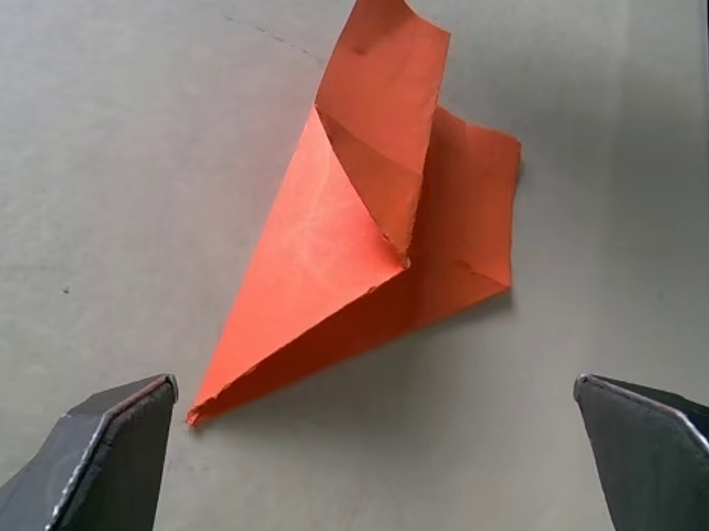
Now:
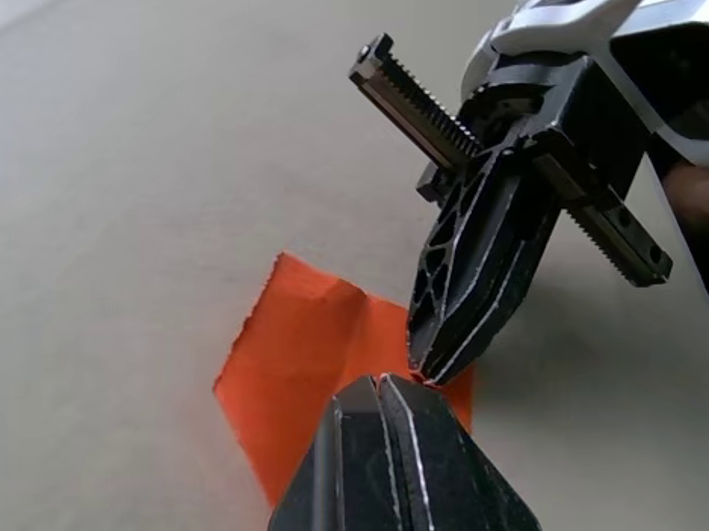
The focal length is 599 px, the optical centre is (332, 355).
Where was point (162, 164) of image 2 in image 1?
out of view
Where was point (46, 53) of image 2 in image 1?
out of view
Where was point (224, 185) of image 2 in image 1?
out of view
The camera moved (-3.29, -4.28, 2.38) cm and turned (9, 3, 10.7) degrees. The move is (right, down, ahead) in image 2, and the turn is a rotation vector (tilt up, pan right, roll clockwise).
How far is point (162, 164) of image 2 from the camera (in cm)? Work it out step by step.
Match in image 1: out of view, so can't triangulate
Estimated depth ~ 22.0 cm
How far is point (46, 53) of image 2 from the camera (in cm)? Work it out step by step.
Match in image 1: out of view, so can't triangulate
Estimated depth ~ 25.0 cm
